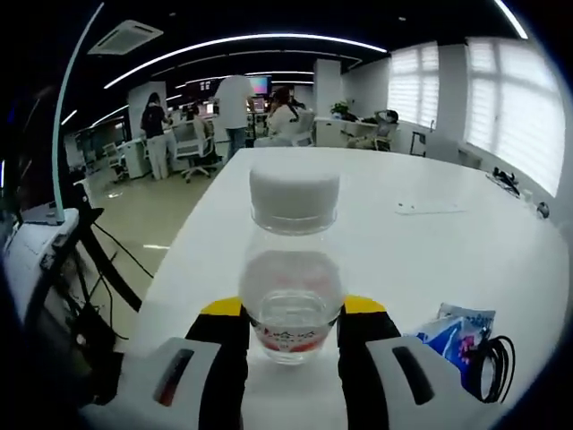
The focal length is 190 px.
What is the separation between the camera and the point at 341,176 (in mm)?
549

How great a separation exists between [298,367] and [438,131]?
3.651 metres

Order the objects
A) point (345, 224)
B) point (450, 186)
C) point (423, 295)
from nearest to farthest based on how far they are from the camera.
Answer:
point (423, 295)
point (345, 224)
point (450, 186)

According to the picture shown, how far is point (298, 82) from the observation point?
17.554 feet

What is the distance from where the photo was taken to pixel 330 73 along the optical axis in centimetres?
470.7

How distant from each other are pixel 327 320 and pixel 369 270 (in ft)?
0.632

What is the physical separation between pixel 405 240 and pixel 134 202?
10.006 feet

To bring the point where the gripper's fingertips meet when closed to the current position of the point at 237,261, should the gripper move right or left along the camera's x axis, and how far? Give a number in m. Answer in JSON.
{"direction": "left", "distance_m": 0.077}

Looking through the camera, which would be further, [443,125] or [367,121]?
[367,121]

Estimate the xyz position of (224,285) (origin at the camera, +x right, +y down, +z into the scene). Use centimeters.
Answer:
(-8.9, 9.3, 22.2)

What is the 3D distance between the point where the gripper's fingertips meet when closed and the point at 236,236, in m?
0.208

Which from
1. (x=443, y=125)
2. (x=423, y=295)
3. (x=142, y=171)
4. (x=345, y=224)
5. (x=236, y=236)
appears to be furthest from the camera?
(x=142, y=171)

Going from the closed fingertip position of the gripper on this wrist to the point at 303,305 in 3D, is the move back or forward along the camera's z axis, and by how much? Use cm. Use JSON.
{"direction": "back", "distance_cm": 4.9}

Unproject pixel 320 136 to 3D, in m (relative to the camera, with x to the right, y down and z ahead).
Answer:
(0.457, -1.251, 2.889)

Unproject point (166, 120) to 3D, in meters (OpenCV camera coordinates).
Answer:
(-1.944, -1.435, 2.189)

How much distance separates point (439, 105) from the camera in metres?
2.121

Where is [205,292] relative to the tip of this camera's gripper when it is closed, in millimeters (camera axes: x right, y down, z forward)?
(-109, 51, 85)

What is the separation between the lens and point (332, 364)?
139mm

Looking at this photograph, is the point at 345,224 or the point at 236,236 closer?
the point at 236,236

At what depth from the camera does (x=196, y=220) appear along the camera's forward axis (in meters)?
0.346

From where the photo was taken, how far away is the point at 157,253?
1287mm

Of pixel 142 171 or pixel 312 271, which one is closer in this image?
pixel 312 271

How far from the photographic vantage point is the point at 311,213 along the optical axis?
62mm

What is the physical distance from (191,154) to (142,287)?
6.671ft

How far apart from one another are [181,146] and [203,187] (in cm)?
78.1

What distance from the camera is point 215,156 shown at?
2.828 meters

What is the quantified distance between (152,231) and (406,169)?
2090 mm
